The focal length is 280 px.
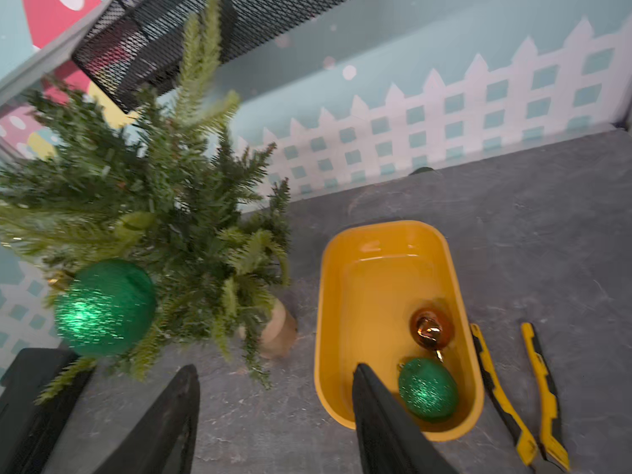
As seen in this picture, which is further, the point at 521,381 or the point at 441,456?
the point at 521,381

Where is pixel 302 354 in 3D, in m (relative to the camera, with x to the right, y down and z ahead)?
(-0.024, 0.161, 0.427)

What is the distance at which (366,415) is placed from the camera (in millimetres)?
86

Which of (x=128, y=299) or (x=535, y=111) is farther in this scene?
(x=535, y=111)

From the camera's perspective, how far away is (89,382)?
510mm

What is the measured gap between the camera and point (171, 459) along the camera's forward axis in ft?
0.23

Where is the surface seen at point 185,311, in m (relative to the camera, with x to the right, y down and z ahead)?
(-0.121, 0.064, 0.247)

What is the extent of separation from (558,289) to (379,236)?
0.21 meters

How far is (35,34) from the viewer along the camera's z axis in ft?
1.41

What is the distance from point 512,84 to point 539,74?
3.4 centimetres

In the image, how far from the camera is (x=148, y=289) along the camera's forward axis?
180mm

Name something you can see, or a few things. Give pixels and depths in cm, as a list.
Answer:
- tray (329, 278): 42.9 cm

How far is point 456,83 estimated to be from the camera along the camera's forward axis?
49.0 cm

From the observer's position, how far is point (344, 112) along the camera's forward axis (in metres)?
0.53

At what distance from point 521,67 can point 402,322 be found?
1.333 feet

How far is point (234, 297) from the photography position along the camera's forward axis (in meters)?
0.21

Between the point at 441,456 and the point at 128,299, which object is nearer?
the point at 441,456

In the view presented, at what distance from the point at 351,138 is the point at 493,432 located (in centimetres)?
45.4
